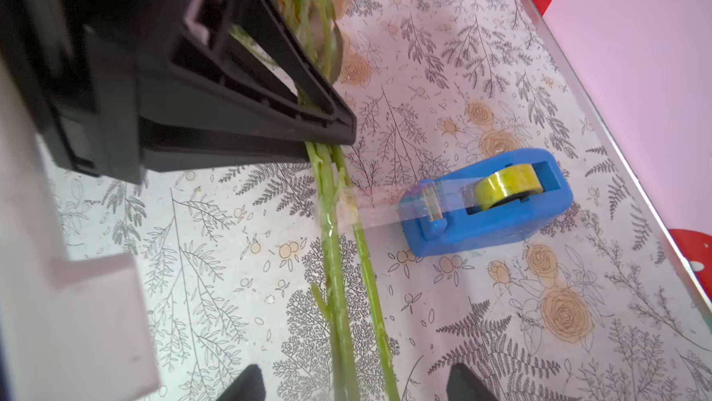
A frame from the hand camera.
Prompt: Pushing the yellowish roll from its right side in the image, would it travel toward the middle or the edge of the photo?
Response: the middle

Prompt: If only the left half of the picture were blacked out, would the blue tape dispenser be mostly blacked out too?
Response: no

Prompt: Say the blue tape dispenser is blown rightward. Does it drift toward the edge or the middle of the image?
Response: the edge

